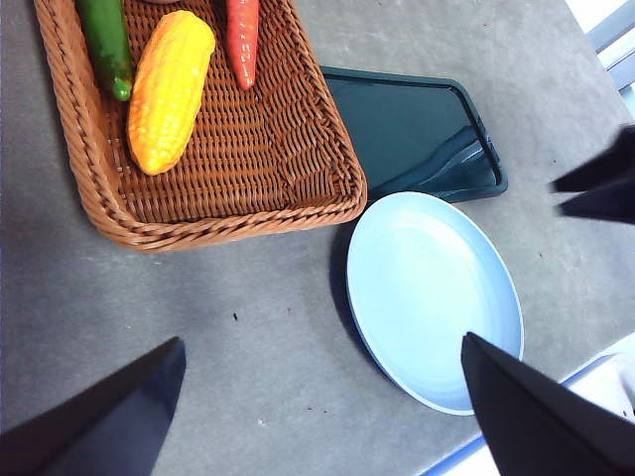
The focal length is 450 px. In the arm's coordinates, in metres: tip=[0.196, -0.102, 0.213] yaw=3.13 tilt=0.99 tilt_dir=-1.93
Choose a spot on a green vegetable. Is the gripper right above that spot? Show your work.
Green vegetable: pixel (107, 45)
Going straight down, the gripper lands at: (176, 441)
Error right in the picture ≈ -0.099 m
Error up in the picture ≈ 0.244 m
Picture right, in the arm's axes = (cos(yaw), sin(yaw)) = (cos(3.13), sin(3.13)) = (-1.000, 0.012)
Picture up, in the arm's axes = (-sin(yaw), cos(yaw)) = (-0.012, -1.000)
Move = error right × picture right + error up × picture up = -0.099 × (-1.000, 0.012) + 0.244 × (-0.012, -1.000) = (0.096, -0.245) m
Goal = tip + move = (0.196, -0.102) + (0.096, -0.245) = (0.292, -0.347) m
Distance to move = √(0.096² + (-0.245)²) = 0.263 m
Lined up (within 0.02 m)? 0.263 ≥ 0.02, so no
